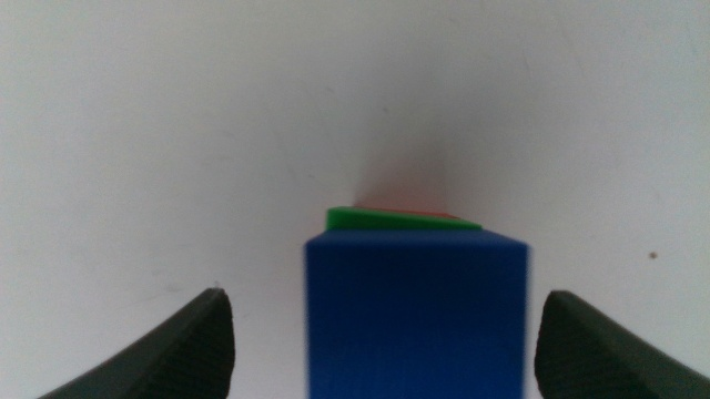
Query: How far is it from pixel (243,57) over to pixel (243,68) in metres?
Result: 0.006
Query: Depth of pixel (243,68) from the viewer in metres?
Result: 0.255
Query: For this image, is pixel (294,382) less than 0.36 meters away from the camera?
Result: Yes
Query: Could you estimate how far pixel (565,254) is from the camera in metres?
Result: 0.251
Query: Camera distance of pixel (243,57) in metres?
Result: 0.255
